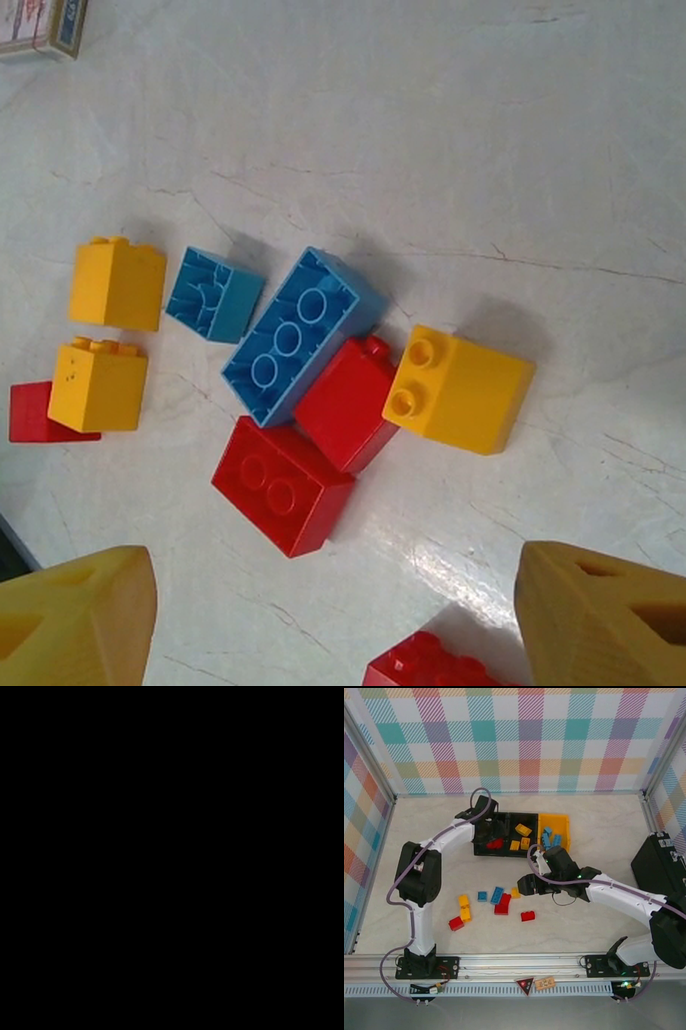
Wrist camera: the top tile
Operator: I'm aiming for the tan printed card near (36, 26): left or right from here?
Robot: Left
Operator: how far in front of the tool tip is the tan printed card near (36, 26), along the approach
Answer in mm.
Robot: ~343 mm
